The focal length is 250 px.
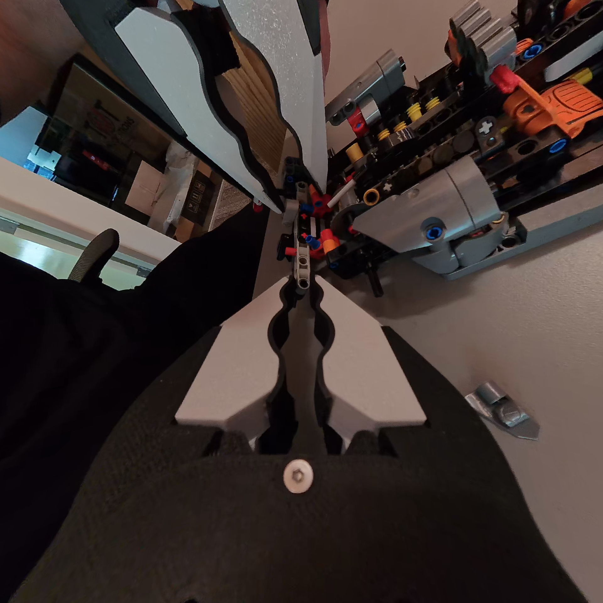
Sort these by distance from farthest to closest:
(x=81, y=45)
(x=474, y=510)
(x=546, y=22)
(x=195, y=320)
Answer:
(x=195, y=320) → (x=81, y=45) → (x=546, y=22) → (x=474, y=510)

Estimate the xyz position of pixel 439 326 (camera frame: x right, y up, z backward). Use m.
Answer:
(0.066, -0.012, -0.122)

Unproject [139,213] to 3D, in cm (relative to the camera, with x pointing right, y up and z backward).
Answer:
(-145.8, 78.9, -227.4)

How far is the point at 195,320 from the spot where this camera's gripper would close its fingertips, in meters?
0.27

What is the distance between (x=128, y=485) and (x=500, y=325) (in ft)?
0.44

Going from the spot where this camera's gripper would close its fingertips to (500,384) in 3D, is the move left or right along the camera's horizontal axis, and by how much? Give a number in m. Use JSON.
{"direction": "right", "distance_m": 0.080}

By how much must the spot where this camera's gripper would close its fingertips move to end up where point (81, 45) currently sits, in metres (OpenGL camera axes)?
(-0.203, 0.220, -0.080)

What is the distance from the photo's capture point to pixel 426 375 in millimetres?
76

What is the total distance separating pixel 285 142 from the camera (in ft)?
0.81

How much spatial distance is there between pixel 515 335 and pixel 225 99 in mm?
185

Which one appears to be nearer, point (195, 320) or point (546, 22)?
point (546, 22)

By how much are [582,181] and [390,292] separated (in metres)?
0.09

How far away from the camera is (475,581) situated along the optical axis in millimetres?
38

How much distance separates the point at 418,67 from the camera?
0.561ft

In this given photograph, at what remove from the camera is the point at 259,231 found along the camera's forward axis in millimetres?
424

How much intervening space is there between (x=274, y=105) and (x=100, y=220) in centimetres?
128.5

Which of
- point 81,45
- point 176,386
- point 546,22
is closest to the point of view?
point 176,386

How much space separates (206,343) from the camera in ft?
0.28

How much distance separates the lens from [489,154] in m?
0.10

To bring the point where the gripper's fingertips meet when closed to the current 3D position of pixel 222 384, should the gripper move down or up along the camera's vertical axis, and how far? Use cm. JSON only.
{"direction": "down", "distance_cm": 3.8}

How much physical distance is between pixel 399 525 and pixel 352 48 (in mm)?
315

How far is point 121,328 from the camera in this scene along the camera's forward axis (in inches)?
11.26

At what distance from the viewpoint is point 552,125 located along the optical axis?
0.306 feet

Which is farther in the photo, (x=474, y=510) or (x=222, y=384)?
(x=222, y=384)

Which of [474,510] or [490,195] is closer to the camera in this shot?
[474,510]

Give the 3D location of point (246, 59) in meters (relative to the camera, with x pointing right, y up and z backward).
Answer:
(-0.091, 0.399, -0.418)

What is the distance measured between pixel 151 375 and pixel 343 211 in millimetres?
266
